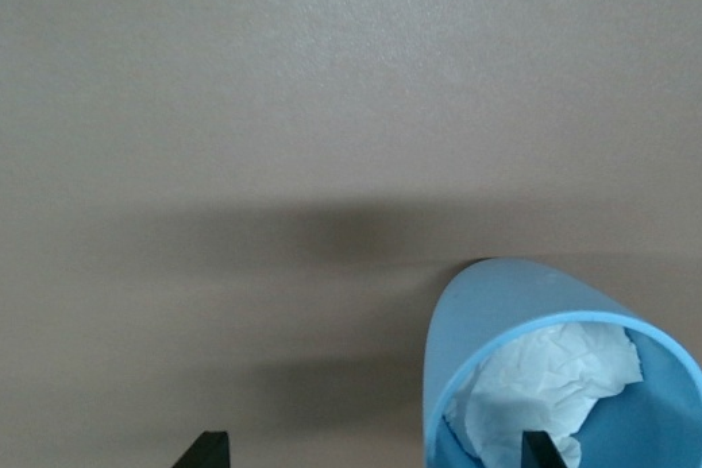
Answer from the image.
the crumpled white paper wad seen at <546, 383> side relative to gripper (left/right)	Right
